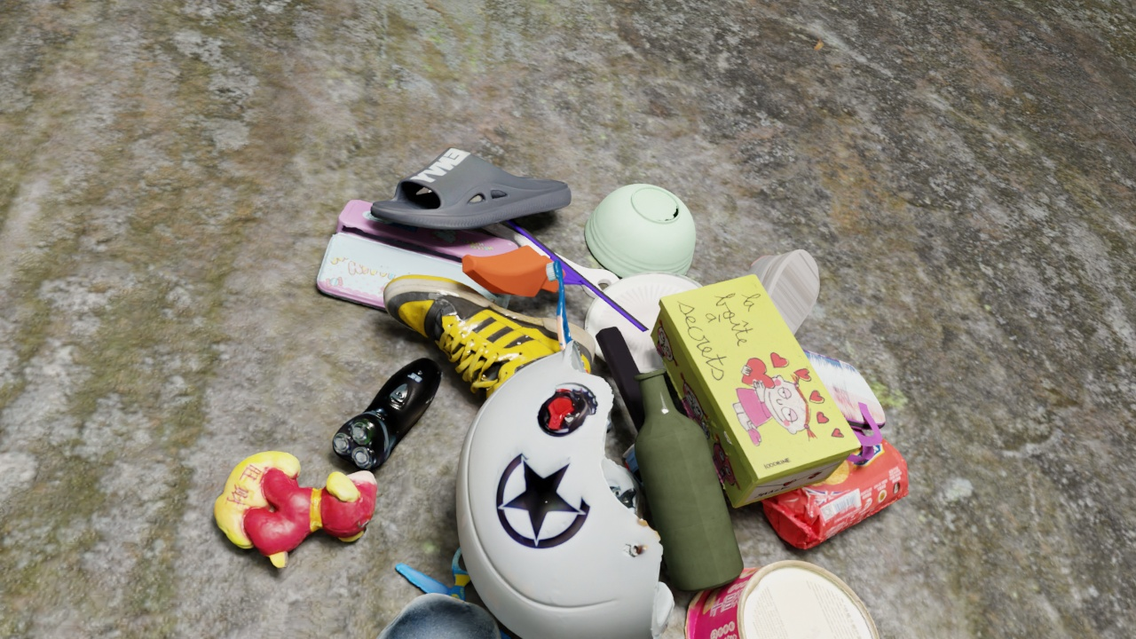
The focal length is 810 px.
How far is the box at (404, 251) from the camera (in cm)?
94.2
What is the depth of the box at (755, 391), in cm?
83.8
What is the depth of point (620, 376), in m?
0.855
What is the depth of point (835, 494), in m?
0.836
